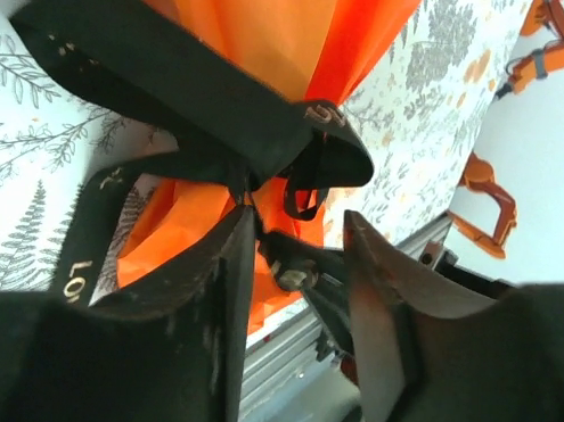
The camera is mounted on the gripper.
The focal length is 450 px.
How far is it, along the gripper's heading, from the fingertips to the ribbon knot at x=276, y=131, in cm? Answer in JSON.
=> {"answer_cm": 2.6}
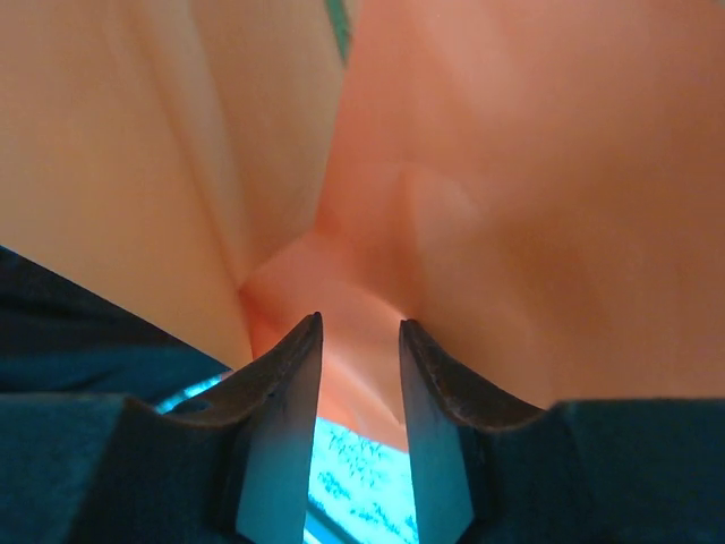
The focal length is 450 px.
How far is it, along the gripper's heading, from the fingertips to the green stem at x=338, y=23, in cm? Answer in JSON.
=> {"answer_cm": 6.6}
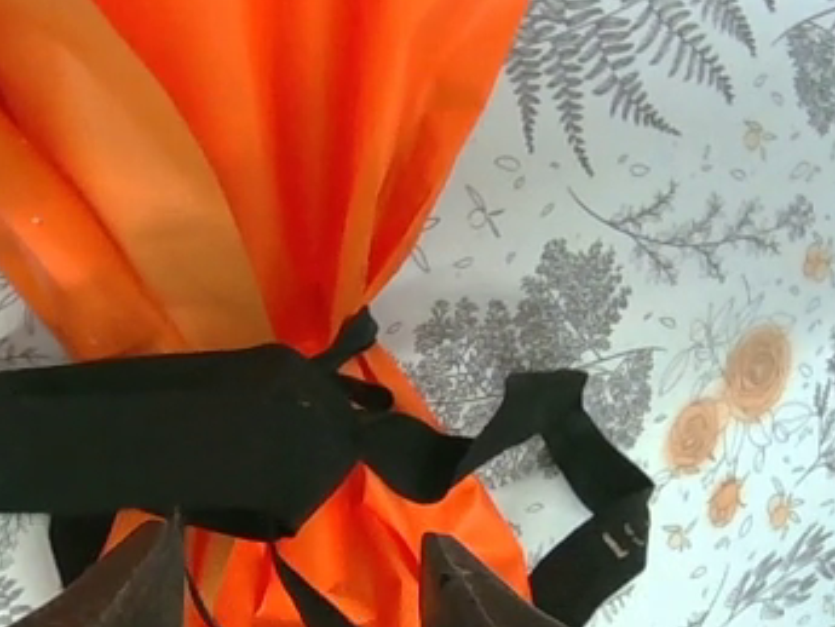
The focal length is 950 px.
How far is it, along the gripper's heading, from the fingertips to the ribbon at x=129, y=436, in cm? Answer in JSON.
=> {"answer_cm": 5.3}
